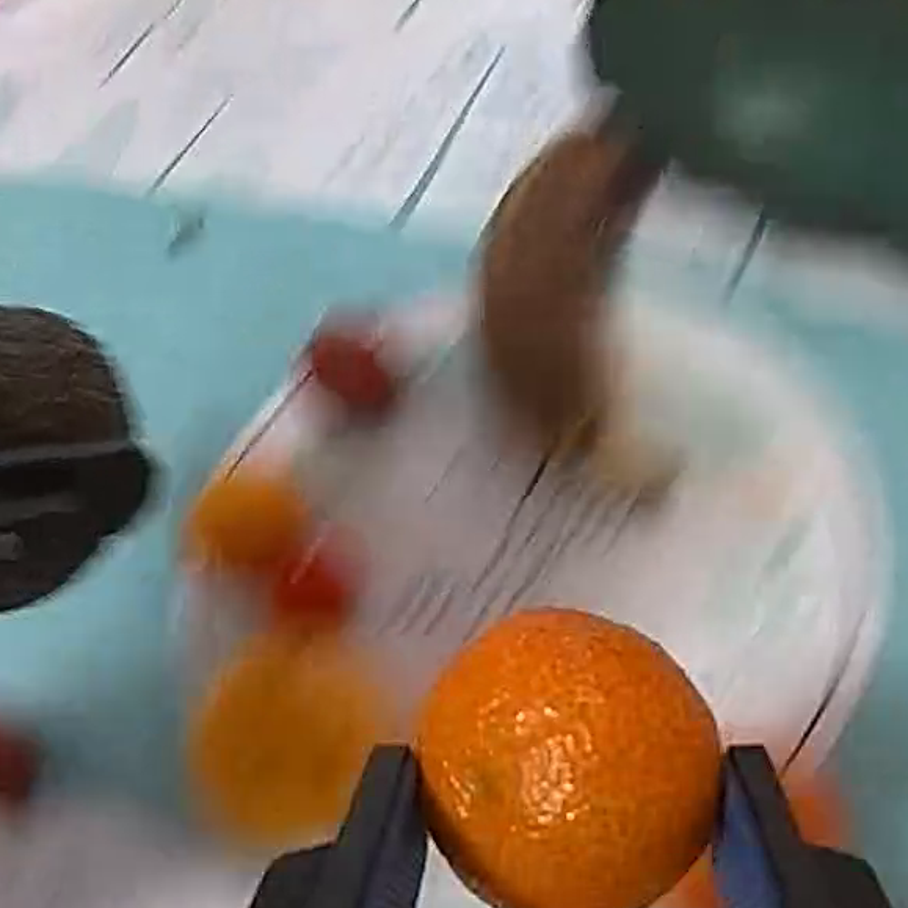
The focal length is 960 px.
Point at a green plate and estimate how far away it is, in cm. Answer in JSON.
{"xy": [880, 90], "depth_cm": 34.9}
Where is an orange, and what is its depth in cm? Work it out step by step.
Position in the image: (566, 747)
Endpoints: (468, 645), (665, 891)
Size in the image = √((665 - 468)² + (891 - 645)²) = 315 px
Actual size ≈ 3.7 cm
Depth = focal length × actual size / size in the image = 960 × 3.7 / 315 = 11.3 cm
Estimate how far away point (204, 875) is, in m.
0.236
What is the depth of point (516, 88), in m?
0.379
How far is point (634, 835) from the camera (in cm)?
10.2
